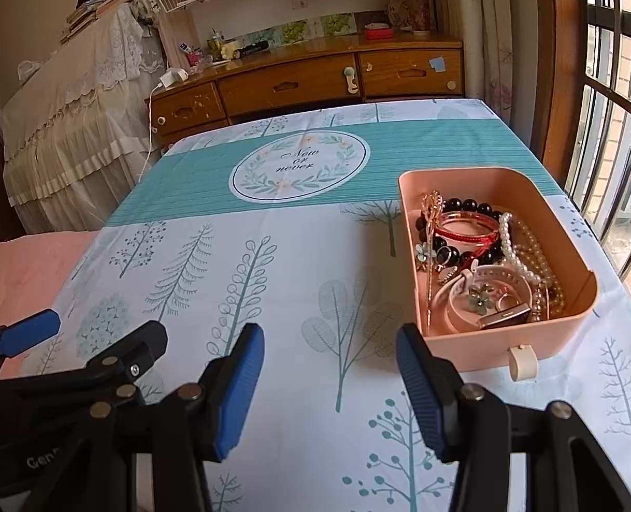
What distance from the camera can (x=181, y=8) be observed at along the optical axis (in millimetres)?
962

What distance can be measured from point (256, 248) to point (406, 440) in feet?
0.74

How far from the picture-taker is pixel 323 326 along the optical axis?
237 mm

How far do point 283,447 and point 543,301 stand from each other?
20.7cm

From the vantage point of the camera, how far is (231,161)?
49.2 centimetres

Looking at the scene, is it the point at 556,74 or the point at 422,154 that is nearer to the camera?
the point at 422,154

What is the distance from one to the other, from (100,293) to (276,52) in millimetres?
1139

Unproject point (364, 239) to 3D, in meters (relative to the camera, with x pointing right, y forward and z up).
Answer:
(0.046, 0.294, 0.015)

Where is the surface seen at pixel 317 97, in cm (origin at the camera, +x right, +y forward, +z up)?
(0.2, 96.1, 52.8)

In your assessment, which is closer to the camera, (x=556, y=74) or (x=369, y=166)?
(x=369, y=166)

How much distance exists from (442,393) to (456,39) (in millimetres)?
1086

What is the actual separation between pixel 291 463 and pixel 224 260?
209 mm

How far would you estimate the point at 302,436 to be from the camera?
0.585ft

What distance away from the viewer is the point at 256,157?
1.572 ft

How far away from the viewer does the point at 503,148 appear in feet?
1.20

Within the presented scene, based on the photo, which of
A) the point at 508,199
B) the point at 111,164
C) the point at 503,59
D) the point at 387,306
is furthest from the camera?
the point at 111,164

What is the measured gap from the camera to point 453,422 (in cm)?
6.8

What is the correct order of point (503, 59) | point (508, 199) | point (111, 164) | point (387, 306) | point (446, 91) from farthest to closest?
point (111, 164) > point (446, 91) > point (503, 59) > point (508, 199) > point (387, 306)

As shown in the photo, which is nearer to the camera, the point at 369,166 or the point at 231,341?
the point at 231,341

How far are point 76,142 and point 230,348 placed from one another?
4.828 ft

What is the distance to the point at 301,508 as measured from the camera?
14.3cm

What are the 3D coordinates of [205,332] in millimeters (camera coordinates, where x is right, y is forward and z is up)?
(-94, 255, -65)

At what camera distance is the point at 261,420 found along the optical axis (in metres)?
0.19
